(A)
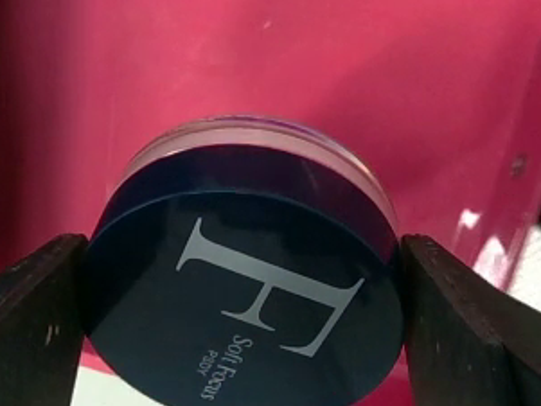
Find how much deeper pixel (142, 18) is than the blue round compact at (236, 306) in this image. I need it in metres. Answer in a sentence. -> The camera's distance to pixel (142, 18) is greater than its distance to the blue round compact at (236, 306) by 0.138 metres.
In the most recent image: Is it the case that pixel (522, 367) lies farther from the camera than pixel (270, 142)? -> no
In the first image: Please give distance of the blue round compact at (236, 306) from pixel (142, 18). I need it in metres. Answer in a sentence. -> A straight line from the blue round compact at (236, 306) to pixel (142, 18) would be 0.170 metres long.
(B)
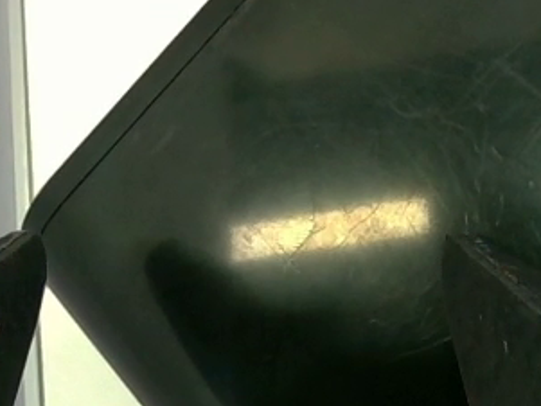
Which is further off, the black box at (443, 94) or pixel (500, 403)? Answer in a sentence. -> Ranking the black box at (443, 94) and pixel (500, 403) by depth, the farther comes out as the black box at (443, 94).
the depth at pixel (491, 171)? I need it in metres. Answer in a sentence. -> Along the camera's viewing axis, pixel (491, 171) is 0.151 metres out.
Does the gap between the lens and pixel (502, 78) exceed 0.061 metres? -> yes
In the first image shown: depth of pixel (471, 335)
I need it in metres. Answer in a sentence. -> Judging by eye, pixel (471, 335) is 0.092 metres from the camera.
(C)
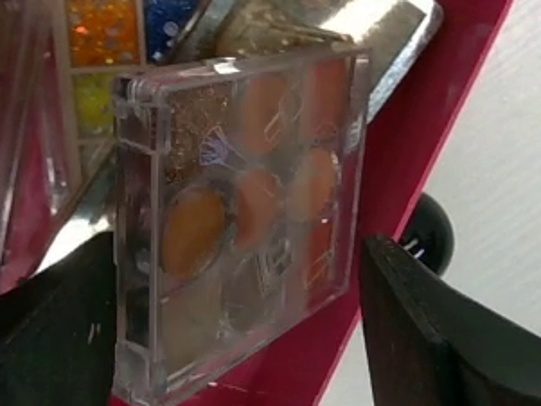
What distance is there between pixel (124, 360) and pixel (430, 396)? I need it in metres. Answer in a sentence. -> Going straight from pixel (124, 360) to pixel (430, 396) covers 0.069 metres.
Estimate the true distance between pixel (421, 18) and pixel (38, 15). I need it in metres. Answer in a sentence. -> Pixel (38, 15) lies at a distance from pixel (421, 18) of about 0.097 metres.
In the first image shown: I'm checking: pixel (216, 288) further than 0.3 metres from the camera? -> no
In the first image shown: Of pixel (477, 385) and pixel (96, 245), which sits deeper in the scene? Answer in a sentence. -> Ranking pixel (477, 385) and pixel (96, 245) by depth, the farther comes out as pixel (96, 245).
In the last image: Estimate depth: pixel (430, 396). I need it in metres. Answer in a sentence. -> The estimated depth of pixel (430, 396) from the camera is 0.087 metres.
